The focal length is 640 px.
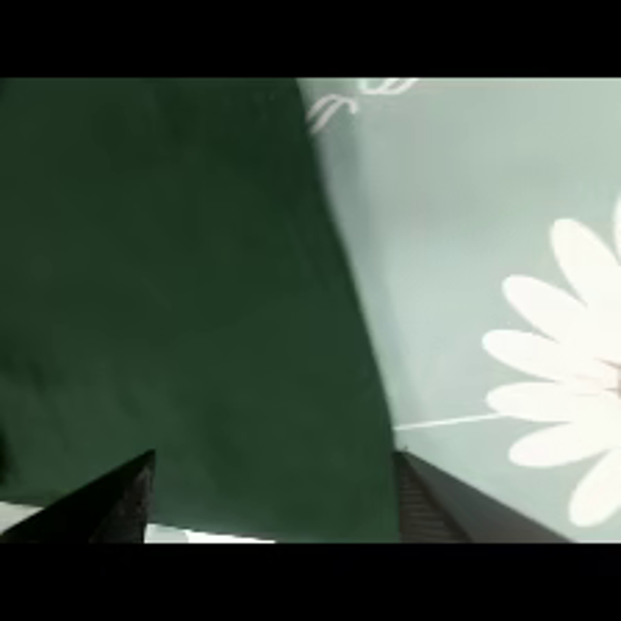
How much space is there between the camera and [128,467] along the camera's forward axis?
0.582 feet

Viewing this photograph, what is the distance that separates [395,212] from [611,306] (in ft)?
0.25

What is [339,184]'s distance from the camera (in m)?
0.23

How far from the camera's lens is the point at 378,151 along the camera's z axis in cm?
21.7

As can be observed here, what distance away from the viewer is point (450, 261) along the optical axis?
0.22 metres

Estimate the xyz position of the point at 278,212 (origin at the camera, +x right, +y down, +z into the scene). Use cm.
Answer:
(0.3, -5.0, 23.7)

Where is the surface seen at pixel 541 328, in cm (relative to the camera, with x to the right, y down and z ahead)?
(9.0, -0.5, 21.1)

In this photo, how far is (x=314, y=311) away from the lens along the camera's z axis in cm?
24.8

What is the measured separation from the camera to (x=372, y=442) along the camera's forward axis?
259mm

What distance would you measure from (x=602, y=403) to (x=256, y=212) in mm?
137

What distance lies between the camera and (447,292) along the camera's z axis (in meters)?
0.22

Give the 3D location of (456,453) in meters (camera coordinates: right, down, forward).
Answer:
(0.072, 0.042, 0.246)

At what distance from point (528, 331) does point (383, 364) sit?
5.6cm

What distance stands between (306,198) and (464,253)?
0.06m

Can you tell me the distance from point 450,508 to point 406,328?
97mm

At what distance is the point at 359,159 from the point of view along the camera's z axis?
0.22 metres

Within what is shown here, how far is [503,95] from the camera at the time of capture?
190 millimetres

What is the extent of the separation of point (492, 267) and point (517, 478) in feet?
0.26
